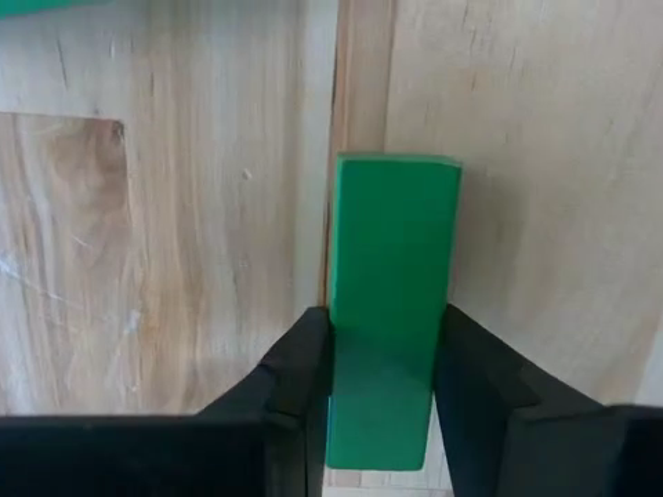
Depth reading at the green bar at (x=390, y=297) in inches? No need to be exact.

4

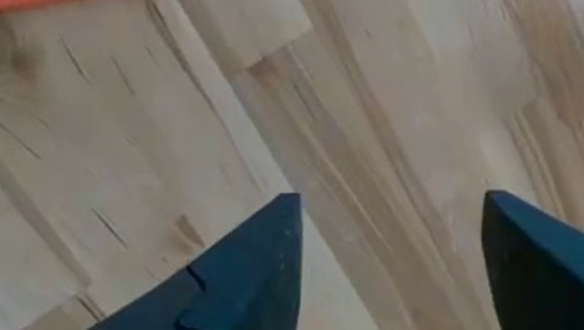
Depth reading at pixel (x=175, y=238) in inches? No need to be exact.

10

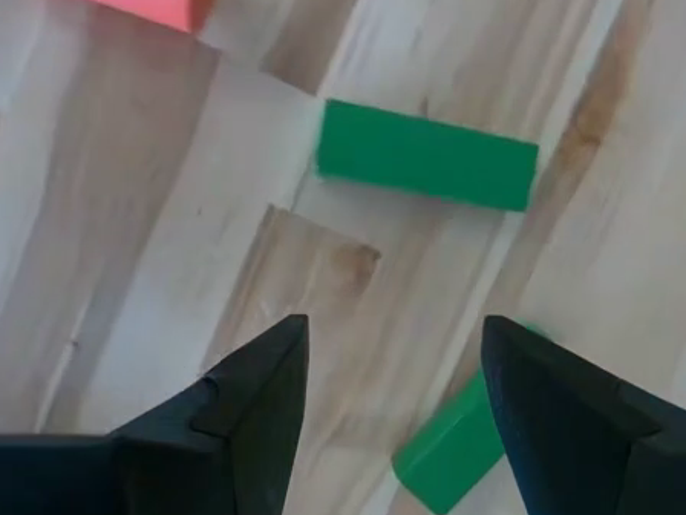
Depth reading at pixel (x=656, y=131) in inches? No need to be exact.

7

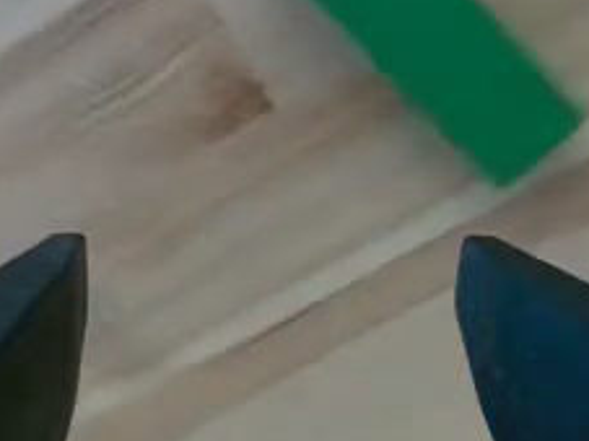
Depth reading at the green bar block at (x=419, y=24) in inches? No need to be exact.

7

